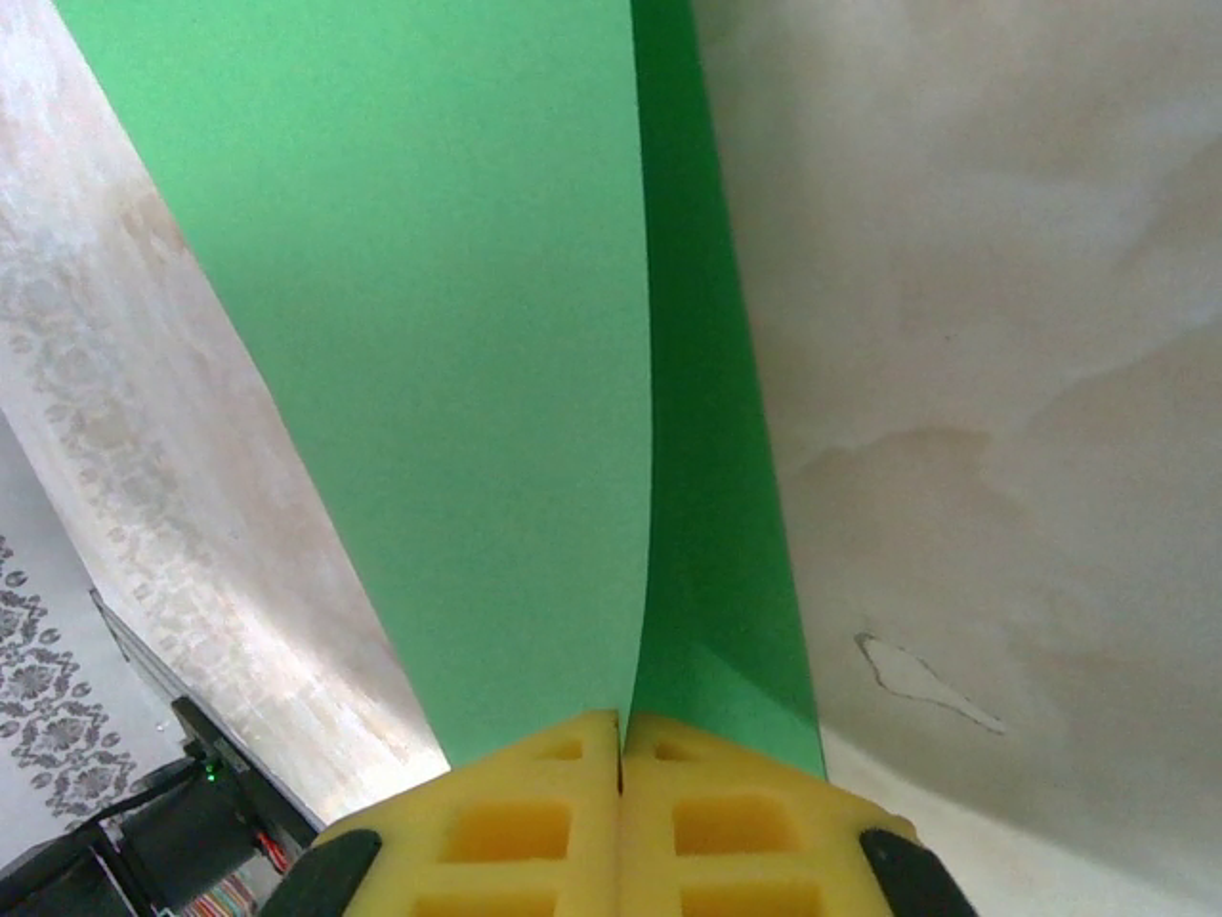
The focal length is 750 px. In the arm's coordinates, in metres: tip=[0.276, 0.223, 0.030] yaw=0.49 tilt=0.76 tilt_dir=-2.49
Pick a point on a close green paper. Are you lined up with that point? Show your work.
Close green paper: at (401, 180)
Where the gripper would land if it went straight down: (705, 669)
Gap right in the image ≈ -0.054 m
Gap up in the image ≈ 0.058 m
Image right, in the arm's axes = (cos(yaw), sin(yaw)) = (cos(0.49), sin(0.49)) = (0.882, 0.471)
Image up, in the arm's axes = (-sin(yaw), cos(yaw)) = (-0.471, 0.882)
Move = gap right × image right + gap up × image up = -0.054 × (0.882, 0.471) + 0.058 × (-0.471, 0.882) = (-0.075, 0.026) m
New position = tip + move = (0.276, 0.223) + (-0.075, 0.026) = (0.201, 0.249) m
Length of the move = √((-0.075)² + 0.026²) = 0.079 m
Lined up (within 0.02 m)? 0.079 ≥ 0.02, so no
